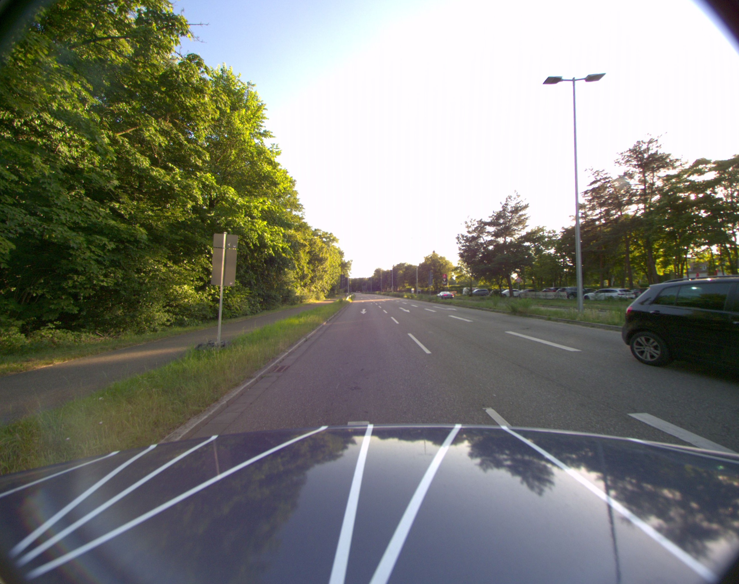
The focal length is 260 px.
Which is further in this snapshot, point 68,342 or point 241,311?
point 241,311

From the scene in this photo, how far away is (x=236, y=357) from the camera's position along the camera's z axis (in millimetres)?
5456

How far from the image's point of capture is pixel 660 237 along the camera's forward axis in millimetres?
33345

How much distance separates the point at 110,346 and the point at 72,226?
11.3 feet

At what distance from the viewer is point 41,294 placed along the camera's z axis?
268 inches

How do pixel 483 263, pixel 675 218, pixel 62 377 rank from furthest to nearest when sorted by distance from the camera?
pixel 483 263, pixel 675 218, pixel 62 377

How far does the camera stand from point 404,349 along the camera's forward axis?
24.2ft

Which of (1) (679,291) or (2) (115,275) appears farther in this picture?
(2) (115,275)

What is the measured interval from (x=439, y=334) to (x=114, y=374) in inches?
346

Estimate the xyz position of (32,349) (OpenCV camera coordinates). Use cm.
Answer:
(-788, 128, 605)

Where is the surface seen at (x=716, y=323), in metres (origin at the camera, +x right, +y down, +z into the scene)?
(5.06, 0.42, 3.81)

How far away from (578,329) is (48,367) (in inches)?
586

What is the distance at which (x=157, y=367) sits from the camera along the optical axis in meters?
5.72

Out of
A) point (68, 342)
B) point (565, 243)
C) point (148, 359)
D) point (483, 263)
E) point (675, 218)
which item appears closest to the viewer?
point (148, 359)

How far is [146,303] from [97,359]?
10.8 ft

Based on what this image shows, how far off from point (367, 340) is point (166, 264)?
26.8ft

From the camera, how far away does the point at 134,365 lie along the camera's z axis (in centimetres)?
586

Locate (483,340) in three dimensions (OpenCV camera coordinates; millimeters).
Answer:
(3582, 1446, 8220)

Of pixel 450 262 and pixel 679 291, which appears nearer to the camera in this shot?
pixel 679 291

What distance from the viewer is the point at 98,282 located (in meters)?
7.70

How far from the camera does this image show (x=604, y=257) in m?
44.2

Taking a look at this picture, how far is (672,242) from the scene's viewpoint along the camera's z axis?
96.9 feet

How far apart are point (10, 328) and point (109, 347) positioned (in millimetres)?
2156
